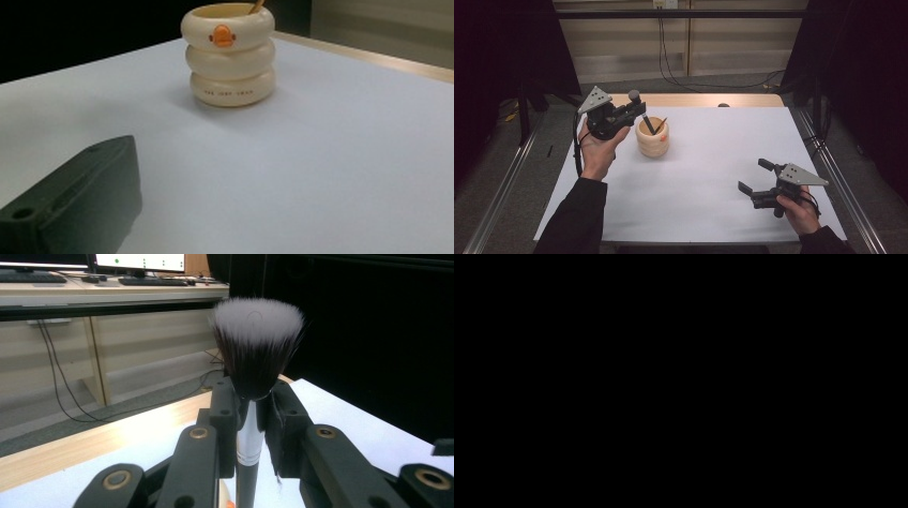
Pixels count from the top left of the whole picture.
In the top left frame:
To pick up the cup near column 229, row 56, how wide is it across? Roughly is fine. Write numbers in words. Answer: Ten centimetres.
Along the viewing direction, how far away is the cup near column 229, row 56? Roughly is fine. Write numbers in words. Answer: Thirty-four centimetres.
